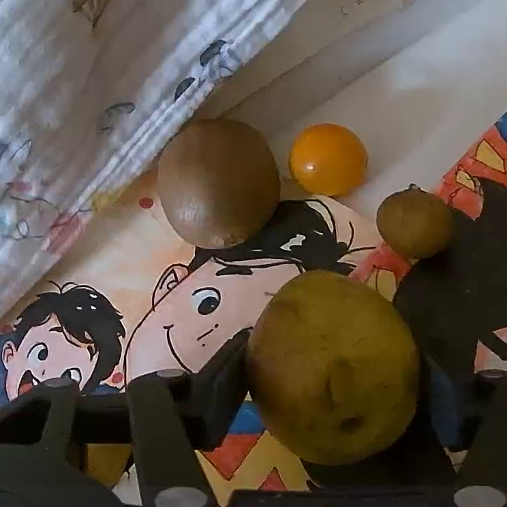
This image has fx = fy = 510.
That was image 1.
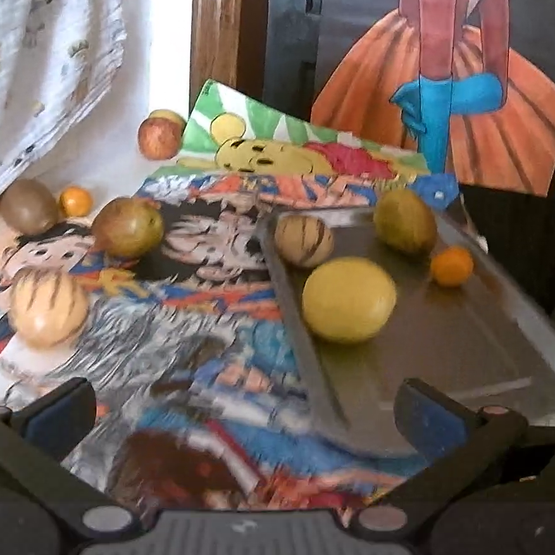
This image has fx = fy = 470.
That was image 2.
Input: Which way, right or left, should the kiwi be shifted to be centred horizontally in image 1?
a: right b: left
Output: b
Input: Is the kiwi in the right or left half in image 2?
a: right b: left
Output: b
